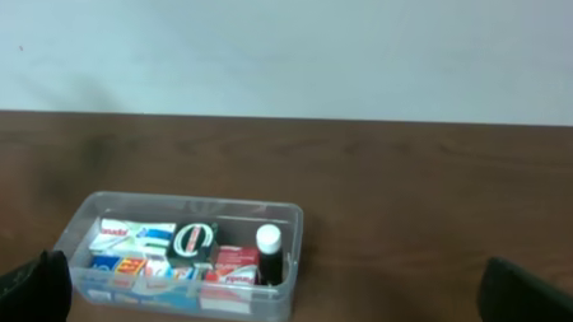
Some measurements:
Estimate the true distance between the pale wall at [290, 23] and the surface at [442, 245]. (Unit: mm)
441 millimeters
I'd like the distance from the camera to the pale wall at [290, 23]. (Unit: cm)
72.4 centimeters
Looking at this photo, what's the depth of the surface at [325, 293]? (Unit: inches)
22.5 inches
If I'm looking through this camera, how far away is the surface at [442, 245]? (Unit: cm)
61.5 centimeters
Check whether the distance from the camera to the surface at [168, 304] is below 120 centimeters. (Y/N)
Y
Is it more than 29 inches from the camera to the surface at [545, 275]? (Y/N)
N
